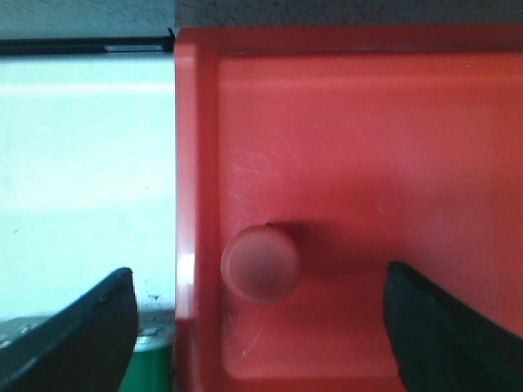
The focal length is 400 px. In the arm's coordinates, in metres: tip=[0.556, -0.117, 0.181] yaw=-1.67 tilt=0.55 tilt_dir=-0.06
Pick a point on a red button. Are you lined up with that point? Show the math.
Red button: pixel (260, 263)
Going straight down, the gripper lands at: (271, 285)
Offset right in the picture ≈ -0.005 m
Offset up in the picture ≈ 0.011 m
Picture right, in the arm's axes = (cos(yaw), sin(yaw)) = (cos(-1.67), sin(-1.67)) = (-0.099, -0.995)
Picture up, in the arm's axes = (-sin(yaw), cos(yaw)) = (0.995, -0.099)
Move = offset right × picture right + offset up × picture up = -0.005 × (-0.099, -0.995) + 0.011 × (0.995, -0.099) = (0.011, 0.004) m
New position = tip + move = (0.556, -0.117) + (0.011, 0.004) = (0.567, -0.113) m
Distance to move = √(0.011² + 0.004²) = 0.012 m
Lined up (within 0.02 m)? 0.012 < 0.02, so yes
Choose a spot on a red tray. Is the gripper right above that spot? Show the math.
Red tray: pixel (368, 122)
Going straight down, the gripper lands at: (271, 285)
Offset right in the picture ≈ 0.067 m
Offset up in the picture ≈ 0.103 m
Picture right, in the arm's axes = (cos(yaw), sin(yaw)) = (cos(-1.67), sin(-1.67)) = (-0.099, -0.995)
Picture up, in the arm's axes = (-sin(yaw), cos(yaw)) = (0.995, -0.099)
Move = offset right × picture right + offset up × picture up = 0.067 × (-0.099, -0.995) + 0.103 × (0.995, -0.099) = (0.096, -0.077) m
New position = tip + move = (0.556, -0.117) + (0.096, -0.077) = (0.652, -0.194) m
Distance to move = √(0.096² + (-0.077)²) = 0.123 m
Lined up (within 0.02 m)? 0.123 ≥ 0.02, so no
